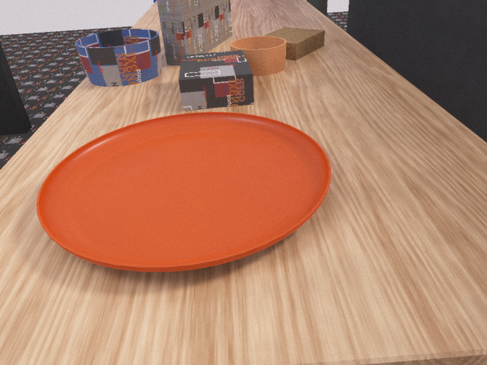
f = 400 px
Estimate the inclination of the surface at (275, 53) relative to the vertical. 1 degree.
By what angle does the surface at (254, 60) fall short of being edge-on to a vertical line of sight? 3 degrees.
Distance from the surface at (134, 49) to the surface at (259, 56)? 7.5 inches.
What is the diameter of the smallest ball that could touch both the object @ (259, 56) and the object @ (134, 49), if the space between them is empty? 4.5 inches.
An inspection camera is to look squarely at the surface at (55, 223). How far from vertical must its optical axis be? 28 degrees.
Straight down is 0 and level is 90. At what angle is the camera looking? 58 degrees.
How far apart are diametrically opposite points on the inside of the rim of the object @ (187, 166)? 9.8 inches.
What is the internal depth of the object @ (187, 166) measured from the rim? 0.6 inches.
